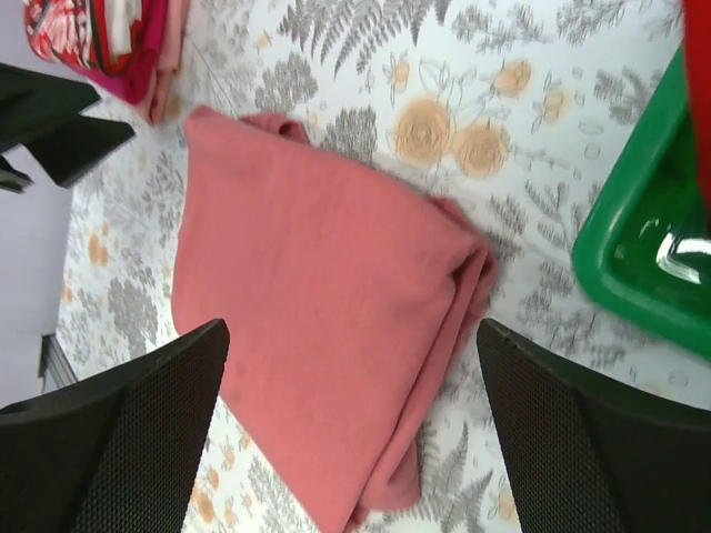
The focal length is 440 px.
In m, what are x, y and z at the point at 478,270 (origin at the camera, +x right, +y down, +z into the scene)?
(0.057, 0.000, 0.205)

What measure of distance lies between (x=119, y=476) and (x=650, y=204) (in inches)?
7.92

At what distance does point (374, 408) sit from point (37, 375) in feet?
2.791

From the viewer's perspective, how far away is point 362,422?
25.1 centimetres

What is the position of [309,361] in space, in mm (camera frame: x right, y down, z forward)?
(-30, 58, 283)

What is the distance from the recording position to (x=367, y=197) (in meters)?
0.246

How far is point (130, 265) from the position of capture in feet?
1.778

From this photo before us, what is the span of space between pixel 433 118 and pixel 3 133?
25.5cm

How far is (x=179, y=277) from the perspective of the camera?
38.9 cm

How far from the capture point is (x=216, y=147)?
0.321 meters

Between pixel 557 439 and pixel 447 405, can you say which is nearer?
pixel 557 439

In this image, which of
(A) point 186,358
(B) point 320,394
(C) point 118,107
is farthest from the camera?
(C) point 118,107

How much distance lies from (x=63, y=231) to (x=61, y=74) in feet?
0.816

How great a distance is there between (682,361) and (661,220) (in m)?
0.059

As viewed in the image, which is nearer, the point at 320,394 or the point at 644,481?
the point at 644,481

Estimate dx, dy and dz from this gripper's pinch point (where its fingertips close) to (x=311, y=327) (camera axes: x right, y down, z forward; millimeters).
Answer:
(-27, 17, 133)

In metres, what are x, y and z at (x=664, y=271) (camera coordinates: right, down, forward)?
(0.127, 0.000, 0.177)

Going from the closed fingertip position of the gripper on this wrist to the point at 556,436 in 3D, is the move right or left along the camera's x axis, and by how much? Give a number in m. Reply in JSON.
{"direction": "right", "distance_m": 0.043}

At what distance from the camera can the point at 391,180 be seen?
0.240m

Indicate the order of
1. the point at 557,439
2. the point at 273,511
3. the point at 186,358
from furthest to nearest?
the point at 273,511 > the point at 186,358 > the point at 557,439

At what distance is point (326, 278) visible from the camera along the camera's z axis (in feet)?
0.892

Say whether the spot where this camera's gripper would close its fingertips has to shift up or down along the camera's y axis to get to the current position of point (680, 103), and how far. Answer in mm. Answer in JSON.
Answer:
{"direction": "up", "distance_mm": 69}

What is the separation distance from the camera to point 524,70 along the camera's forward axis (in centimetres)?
21.8

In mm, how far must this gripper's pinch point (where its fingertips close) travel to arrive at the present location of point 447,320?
82

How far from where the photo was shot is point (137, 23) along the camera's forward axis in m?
0.401

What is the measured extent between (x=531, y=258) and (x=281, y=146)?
173mm

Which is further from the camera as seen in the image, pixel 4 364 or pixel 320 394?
pixel 4 364
